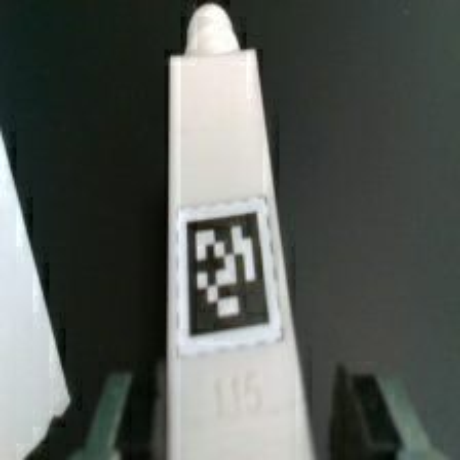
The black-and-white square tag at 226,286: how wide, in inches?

1.0 in

